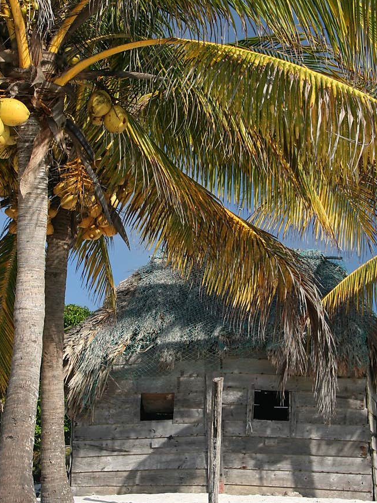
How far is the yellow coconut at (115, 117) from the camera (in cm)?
564.8
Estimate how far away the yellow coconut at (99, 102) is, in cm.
563.7
